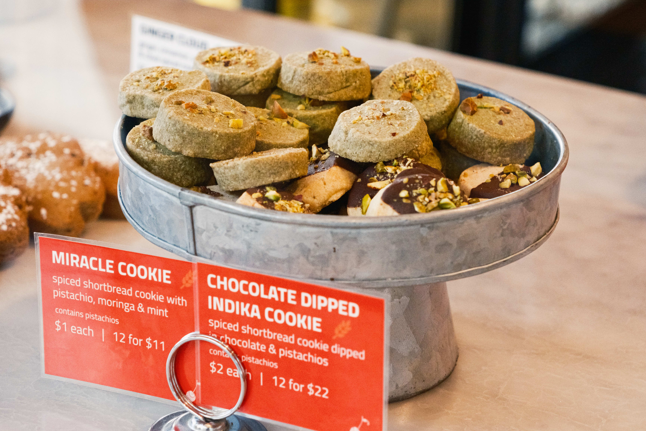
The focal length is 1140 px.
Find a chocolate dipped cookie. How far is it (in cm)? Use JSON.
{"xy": [416, 195], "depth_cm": 55.7}
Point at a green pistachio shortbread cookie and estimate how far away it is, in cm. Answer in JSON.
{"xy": [380, 132], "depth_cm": 60.1}
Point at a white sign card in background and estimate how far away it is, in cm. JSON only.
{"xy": [167, 43], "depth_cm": 87.0}
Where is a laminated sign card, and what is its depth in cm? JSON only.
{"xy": [230, 307], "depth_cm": 55.4}
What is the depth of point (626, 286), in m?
0.77
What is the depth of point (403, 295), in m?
0.62
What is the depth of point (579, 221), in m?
0.86
